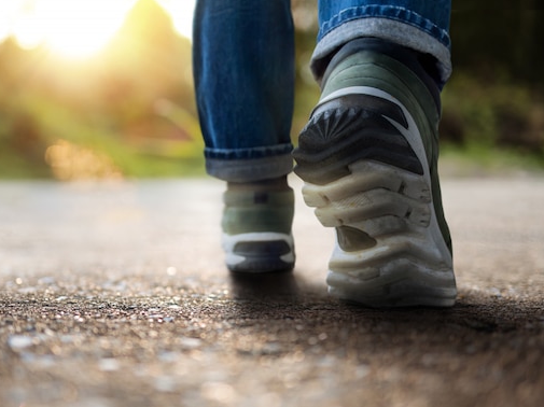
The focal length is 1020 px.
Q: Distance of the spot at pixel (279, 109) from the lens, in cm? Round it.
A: 114 cm.
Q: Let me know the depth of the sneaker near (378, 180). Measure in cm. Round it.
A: 87 cm.
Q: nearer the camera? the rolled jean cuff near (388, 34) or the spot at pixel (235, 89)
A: The rolled jean cuff near (388, 34).
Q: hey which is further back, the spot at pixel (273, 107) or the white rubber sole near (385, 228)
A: The spot at pixel (273, 107).
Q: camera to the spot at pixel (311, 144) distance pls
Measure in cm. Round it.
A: 88 cm.
